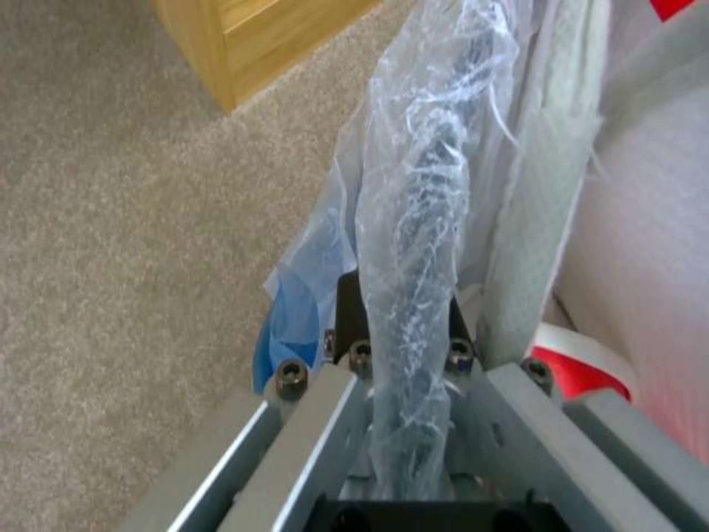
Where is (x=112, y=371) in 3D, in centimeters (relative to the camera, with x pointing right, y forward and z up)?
(-23.9, 35.6, -7.8)

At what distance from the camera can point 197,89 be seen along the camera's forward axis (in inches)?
18.45

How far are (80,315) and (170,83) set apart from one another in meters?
0.24

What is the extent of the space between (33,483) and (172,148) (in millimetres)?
288

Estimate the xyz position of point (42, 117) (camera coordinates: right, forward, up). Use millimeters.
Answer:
(-370, 427, 133)

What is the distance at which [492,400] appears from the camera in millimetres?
88

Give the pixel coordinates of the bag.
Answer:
[413,244]

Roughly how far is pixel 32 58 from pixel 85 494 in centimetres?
40.4

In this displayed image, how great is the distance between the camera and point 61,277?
0.38 meters

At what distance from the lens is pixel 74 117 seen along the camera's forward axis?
43.3cm

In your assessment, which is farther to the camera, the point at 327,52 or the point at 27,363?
the point at 327,52

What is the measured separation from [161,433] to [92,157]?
0.26 meters

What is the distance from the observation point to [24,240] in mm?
381

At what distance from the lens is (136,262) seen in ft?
1.29

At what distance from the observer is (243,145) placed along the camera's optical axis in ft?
1.49

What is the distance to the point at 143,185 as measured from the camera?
420 mm

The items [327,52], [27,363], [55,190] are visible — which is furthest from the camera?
[327,52]

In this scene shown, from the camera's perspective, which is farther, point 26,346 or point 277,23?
point 277,23
